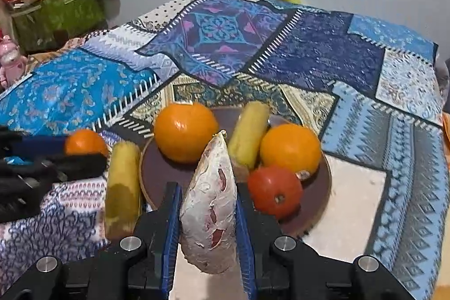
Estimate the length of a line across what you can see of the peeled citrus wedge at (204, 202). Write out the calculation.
Real size ~ 2.2 cm
Opposite edges: (182, 202), (236, 202)
Apparent size = 236 - 182 = 54 px
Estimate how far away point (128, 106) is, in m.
0.38
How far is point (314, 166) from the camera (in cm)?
24.6
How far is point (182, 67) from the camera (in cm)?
43.8
